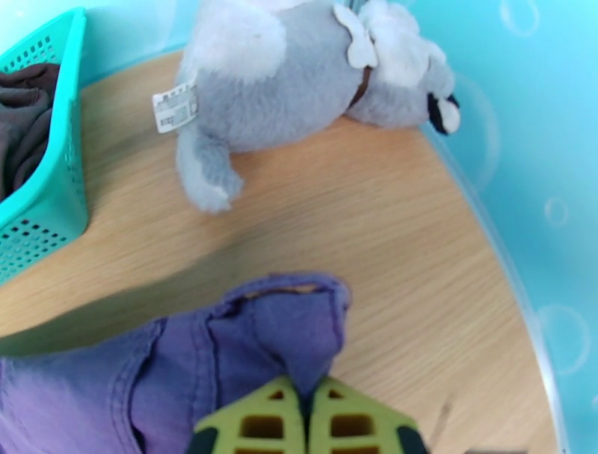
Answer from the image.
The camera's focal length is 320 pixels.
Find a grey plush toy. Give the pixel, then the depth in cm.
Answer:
column 299, row 82, 17.6 centimeters
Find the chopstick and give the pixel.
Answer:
I can't tell, because I don't see any chopstick.
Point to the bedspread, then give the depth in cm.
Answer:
This photo doesn't show any bedspread.
